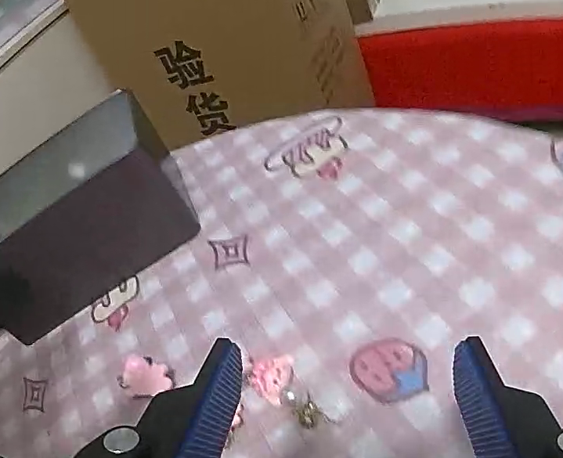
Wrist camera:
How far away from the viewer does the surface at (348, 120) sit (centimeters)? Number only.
29.7

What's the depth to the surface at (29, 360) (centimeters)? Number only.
26.5

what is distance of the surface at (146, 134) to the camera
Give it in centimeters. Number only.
26.7

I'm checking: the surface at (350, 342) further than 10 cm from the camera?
yes

